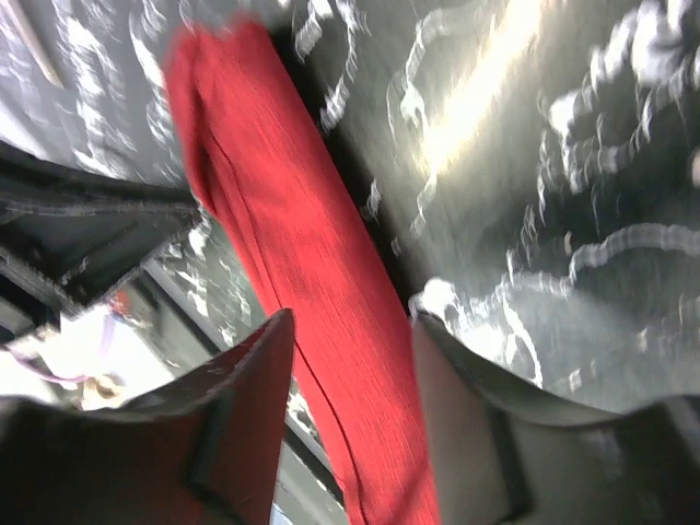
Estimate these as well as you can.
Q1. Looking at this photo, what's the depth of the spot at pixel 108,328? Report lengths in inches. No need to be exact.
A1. It's 22 inches away.

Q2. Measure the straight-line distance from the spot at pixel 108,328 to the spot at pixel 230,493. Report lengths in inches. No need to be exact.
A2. The distance is about 22 inches.

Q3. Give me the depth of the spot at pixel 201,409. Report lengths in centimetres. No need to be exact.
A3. I'd estimate 7 centimetres.

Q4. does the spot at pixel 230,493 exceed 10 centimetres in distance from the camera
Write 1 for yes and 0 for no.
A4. 0

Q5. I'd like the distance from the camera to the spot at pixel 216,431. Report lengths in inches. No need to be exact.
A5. It's roughly 3 inches from the lens.

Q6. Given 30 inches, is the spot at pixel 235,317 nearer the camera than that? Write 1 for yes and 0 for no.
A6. 1

